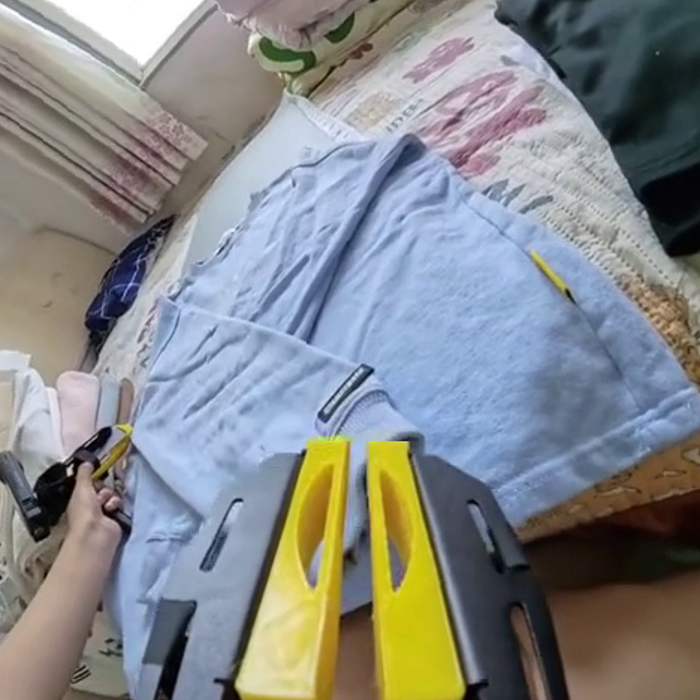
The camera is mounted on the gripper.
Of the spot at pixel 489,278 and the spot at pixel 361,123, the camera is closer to the spot at pixel 489,278.
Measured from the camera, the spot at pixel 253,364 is 40.9 centimeters away.
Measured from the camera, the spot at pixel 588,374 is 20.4 centimeters away.
